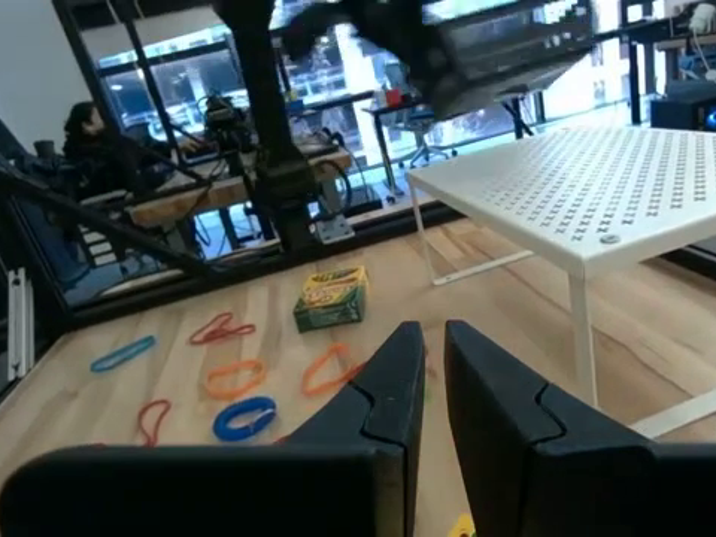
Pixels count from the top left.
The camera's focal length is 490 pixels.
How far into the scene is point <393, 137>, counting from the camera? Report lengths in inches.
155.3 inches
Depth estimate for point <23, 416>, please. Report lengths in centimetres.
52.3 centimetres
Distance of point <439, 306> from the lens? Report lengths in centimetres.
51.4 centimetres
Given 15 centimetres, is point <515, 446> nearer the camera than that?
yep
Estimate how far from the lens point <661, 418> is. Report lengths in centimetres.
29.5 centimetres
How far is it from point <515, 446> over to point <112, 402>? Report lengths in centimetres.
52.5 centimetres
